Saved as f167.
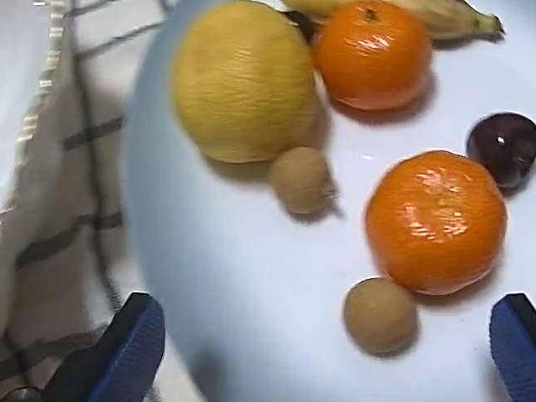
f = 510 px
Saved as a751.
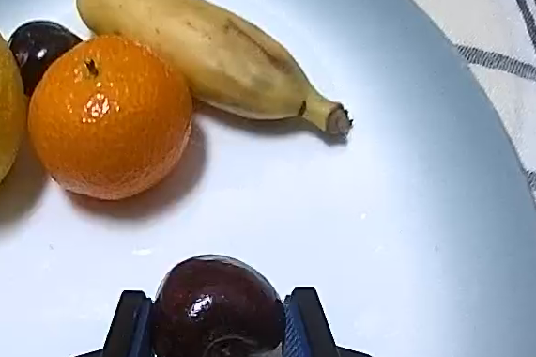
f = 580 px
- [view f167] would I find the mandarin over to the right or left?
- right
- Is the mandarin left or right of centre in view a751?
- left
